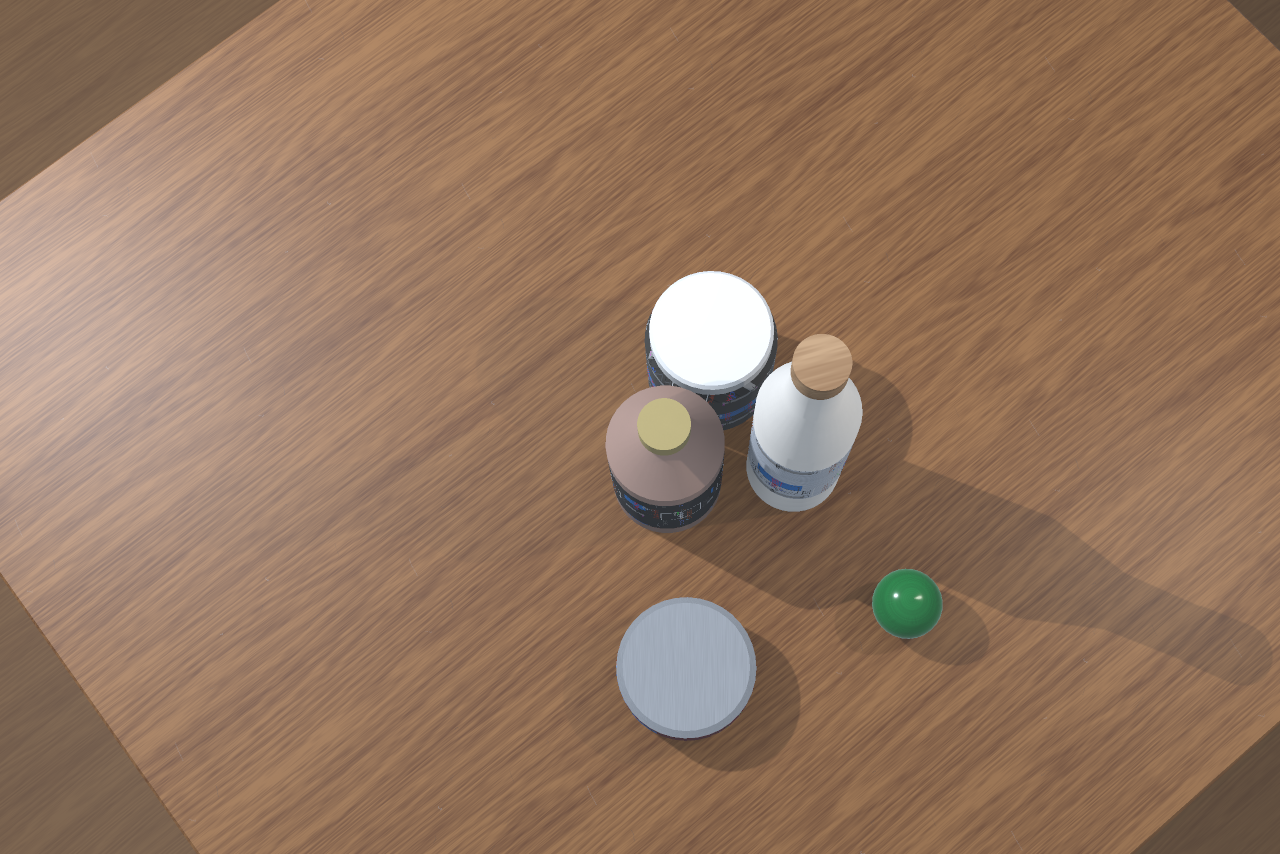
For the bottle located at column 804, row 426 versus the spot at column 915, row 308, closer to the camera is the bottle located at column 804, row 426.
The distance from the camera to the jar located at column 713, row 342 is 0.931 m.
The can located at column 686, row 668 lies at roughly 0.944 m from the camera.
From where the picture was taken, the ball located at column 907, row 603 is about 0.942 m away.
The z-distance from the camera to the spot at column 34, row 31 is 1.813 m.
